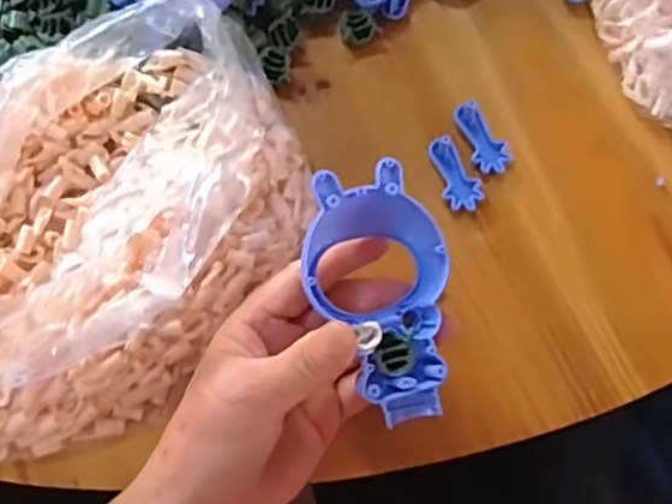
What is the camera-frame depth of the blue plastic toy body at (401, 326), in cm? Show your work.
Opposite edges: (328, 171), (390, 427)
True size across the line of sight ≈ 10.8 cm
Size in pixels = sqrt((390 - 328)^2 + (427 - 171)^2) = 263 px
Focal length ≈ 710 px
Distance = focal length * true size / size in pixels = 710 * 10.8 / 263 = 29.2 cm
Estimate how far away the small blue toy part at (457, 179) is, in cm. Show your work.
Opposite edges: (443, 135), (469, 213)
True size across the line of sight ≈ 4.2 cm
Size in pixels = sqrt((469 - 443)^2 + (213 - 135)^2) = 82 px
Distance = focal length * true size / size in pixels = 710 * 4.2 / 82 = 36.4 cm
